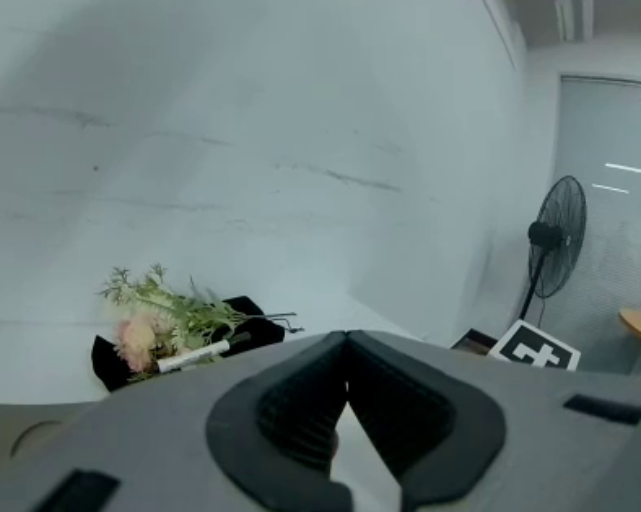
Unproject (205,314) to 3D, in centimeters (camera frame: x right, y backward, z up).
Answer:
(-17.8, -37.4, -9.5)

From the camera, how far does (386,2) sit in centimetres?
42.0

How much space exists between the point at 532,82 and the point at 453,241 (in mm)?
1856

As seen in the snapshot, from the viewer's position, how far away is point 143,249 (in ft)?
1.156

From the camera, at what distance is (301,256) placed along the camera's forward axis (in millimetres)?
550

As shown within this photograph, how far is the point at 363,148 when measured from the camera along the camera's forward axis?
1.814ft

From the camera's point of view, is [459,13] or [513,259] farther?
[513,259]

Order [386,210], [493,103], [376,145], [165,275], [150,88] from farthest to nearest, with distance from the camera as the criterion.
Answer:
[493,103] > [386,210] > [376,145] > [165,275] > [150,88]

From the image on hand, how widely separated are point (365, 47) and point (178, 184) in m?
0.513

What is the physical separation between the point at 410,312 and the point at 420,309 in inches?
3.51

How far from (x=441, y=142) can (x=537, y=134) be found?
1584 mm

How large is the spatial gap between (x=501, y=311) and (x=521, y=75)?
2002mm

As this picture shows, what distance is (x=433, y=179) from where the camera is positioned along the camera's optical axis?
2.624 ft

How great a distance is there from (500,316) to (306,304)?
6.561ft

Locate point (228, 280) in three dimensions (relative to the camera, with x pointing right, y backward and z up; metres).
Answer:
(-0.174, -0.462, -0.049)

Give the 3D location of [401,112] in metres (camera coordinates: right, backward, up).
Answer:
(0.226, -0.591, 0.399)

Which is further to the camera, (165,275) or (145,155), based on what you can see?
(165,275)

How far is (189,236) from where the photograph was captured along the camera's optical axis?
15.36 inches

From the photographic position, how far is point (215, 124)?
1.141 feet

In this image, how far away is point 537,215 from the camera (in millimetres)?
1496

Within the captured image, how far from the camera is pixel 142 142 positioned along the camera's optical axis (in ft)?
0.969

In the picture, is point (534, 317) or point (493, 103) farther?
point (534, 317)

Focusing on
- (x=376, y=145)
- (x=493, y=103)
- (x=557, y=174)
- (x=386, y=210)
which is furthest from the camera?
(x=557, y=174)
